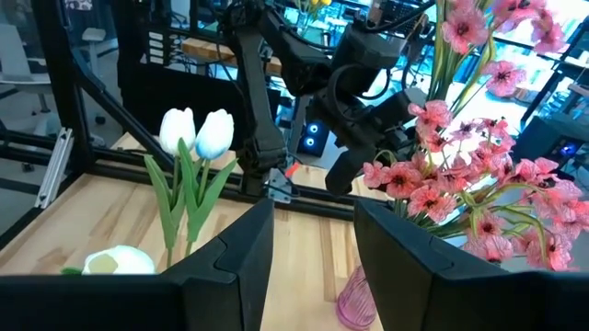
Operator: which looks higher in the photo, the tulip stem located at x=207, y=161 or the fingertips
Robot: The tulip stem located at x=207, y=161 is higher in the photo.
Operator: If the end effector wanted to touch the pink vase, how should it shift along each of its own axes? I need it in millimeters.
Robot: The fingertips need to go 83 millimetres to the right, 308 millimetres down and 250 millimetres forward.
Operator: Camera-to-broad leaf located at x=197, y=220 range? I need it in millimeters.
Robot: Maybe 313 millimetres.
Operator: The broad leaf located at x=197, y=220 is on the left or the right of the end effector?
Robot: Left, as far as I can tell.
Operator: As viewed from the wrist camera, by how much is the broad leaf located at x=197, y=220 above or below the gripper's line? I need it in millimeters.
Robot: Jog 111 millimetres down.
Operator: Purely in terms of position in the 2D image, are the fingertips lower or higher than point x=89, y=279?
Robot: The fingertips are higher in the 2D image.
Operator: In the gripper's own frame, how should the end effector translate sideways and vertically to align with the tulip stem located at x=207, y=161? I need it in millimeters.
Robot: Aligning the claw with the tulip stem located at x=207, y=161 in the gripper frame takes 97 millimetres to the left and 49 millimetres down.
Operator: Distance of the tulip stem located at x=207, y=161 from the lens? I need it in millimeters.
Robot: 301 millimetres.
